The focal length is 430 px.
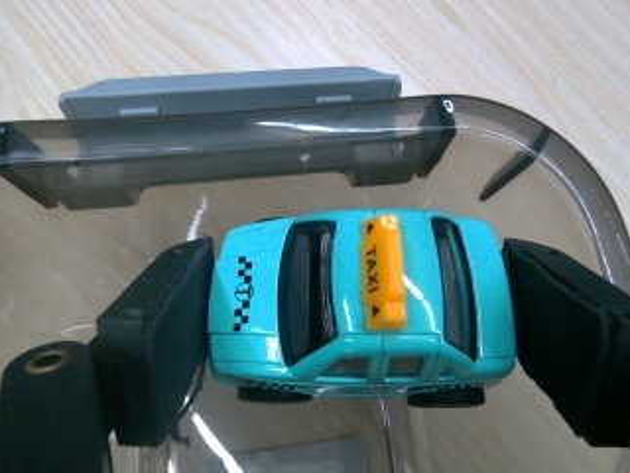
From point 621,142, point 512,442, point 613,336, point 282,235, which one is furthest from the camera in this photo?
point 621,142

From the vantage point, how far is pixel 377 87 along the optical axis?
0.384 ft

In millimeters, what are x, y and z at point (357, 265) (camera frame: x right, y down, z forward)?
(8, 5, 80)

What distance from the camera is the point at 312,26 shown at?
0.817ft

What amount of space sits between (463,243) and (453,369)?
0.081ft

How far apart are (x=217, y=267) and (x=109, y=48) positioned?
20.8 cm

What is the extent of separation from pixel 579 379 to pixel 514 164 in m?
0.049

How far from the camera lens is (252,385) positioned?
8.3 cm

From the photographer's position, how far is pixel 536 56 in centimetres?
25.4

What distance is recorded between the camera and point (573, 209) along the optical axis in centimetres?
9.3

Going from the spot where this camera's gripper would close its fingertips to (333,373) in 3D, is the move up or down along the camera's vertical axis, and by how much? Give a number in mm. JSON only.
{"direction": "down", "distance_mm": 19}

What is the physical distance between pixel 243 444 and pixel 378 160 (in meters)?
0.149

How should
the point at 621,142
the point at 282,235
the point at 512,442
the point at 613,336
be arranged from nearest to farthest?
the point at 613,336, the point at 282,235, the point at 512,442, the point at 621,142

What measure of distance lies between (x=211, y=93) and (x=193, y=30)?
6.41 inches

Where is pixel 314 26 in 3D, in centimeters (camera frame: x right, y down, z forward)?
(-0.1, -12.3, 24.9)

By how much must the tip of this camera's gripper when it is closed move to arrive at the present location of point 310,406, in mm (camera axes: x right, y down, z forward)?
(-12, 72, 85)

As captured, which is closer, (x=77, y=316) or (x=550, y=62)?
(x=77, y=316)

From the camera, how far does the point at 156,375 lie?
0.066 meters

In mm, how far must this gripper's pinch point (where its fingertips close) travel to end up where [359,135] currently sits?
33

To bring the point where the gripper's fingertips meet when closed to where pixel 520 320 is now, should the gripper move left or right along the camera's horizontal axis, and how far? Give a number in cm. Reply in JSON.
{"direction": "right", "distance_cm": 3.1}

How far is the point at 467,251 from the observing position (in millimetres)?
85

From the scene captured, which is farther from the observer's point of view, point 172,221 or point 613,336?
point 172,221

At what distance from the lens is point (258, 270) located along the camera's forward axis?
85mm

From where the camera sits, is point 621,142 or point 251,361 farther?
point 621,142

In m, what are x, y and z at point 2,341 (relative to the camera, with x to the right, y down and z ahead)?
(-0.145, 0.049, 0.199)

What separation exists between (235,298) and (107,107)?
0.213ft

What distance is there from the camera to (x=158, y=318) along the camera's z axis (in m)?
0.066
